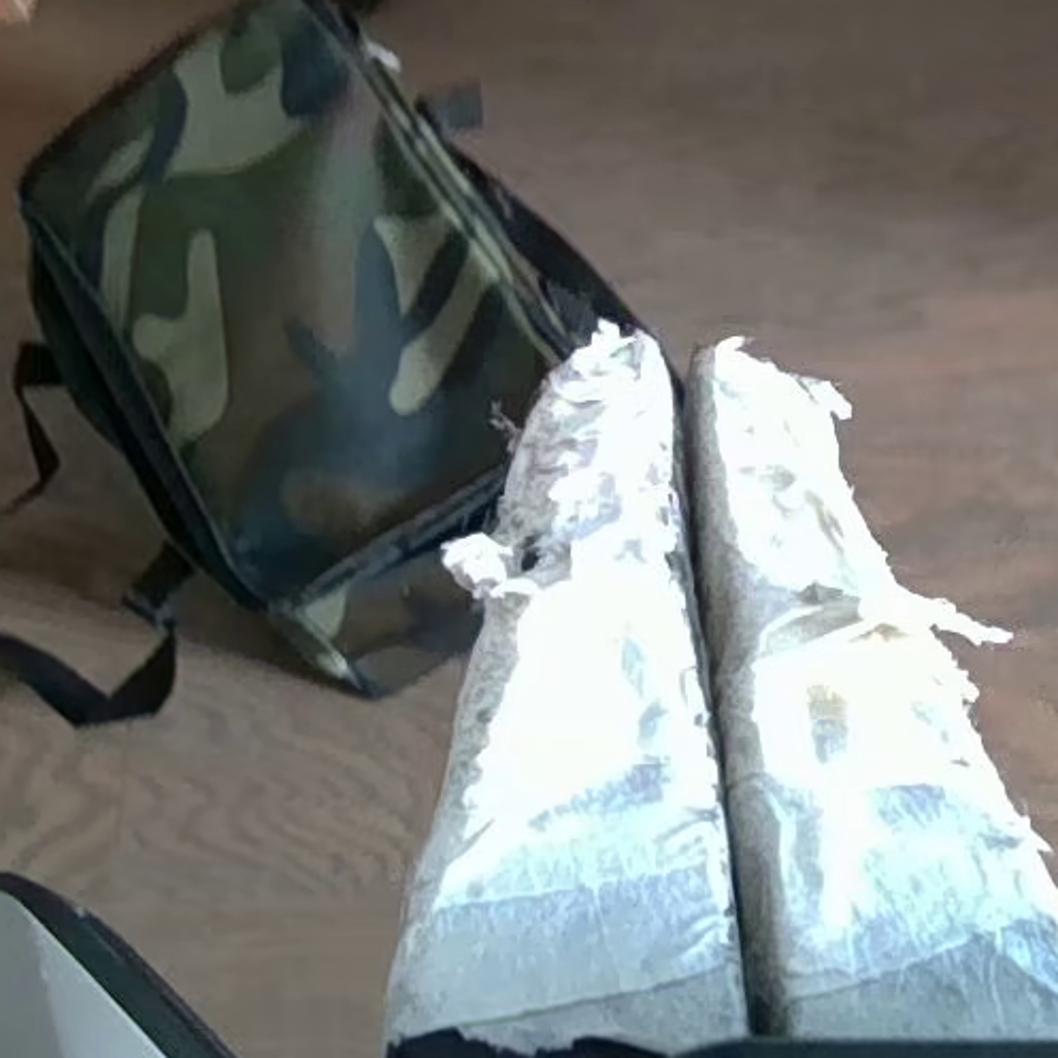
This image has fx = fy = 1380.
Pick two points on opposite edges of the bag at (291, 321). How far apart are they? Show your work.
True span: about 36.5 cm
Edge pixels: (85, 724), (407, 96)
Apparent span = sqrt((407 - 85)^2 + (724 - 96)^2) = 706 px
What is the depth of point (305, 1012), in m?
0.678
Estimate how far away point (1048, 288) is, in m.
0.811
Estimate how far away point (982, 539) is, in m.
0.752
